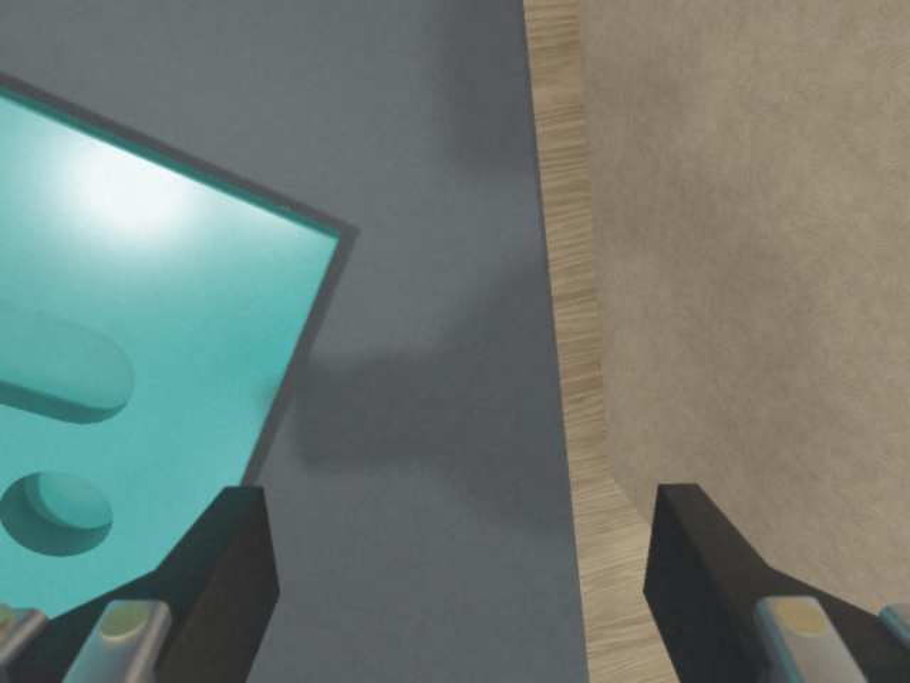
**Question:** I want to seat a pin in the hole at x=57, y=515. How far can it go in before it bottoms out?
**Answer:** 1.0 centimetres

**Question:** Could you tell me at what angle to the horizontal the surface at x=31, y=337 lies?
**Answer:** 0 deg

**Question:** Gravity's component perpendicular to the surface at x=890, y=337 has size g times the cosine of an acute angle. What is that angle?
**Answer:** 90 deg

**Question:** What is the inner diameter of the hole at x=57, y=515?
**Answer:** 2.2 centimetres

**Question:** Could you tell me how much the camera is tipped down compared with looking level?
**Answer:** 68 deg

